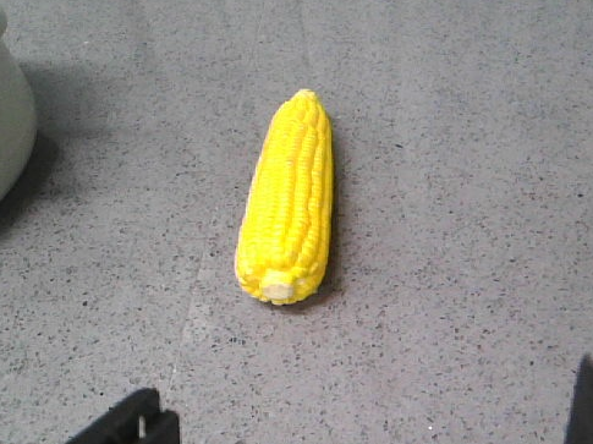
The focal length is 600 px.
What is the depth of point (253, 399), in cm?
30.6
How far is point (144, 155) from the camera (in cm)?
43.8
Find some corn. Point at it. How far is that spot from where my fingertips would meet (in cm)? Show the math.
Where the fingertips would meet: at (373, 427), depth ~ 11.7 cm
Corn: at (284, 230), depth ~ 31.8 cm
Forward = object depth - fingertip depth = 31.8 - 11.7 = 20.1 cm
Right of the fingertips ~ -4.2 cm
Down from the fingertips ~ -4.9 cm
Straight-line distance = sqrt(forward**2 + right**2 + down**2) = sqrt(20.1**2 + (-4.2)**2 + (-4.9)**2) = 21.1 cm
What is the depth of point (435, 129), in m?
0.441
